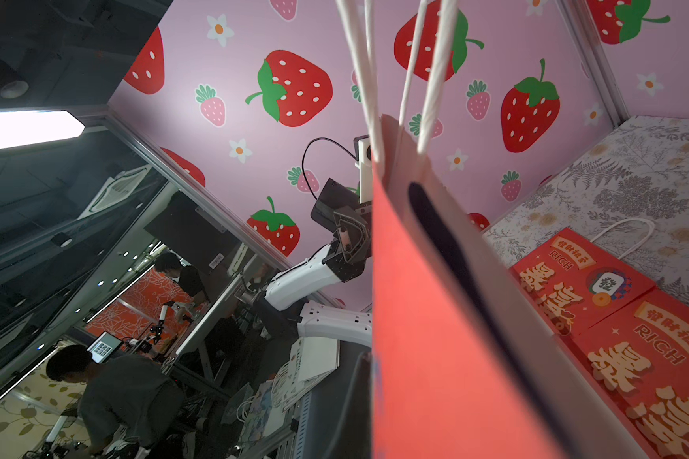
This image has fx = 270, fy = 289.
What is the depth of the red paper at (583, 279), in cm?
56.0
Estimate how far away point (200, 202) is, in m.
0.77
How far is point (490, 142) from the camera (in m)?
0.77
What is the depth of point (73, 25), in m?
1.80
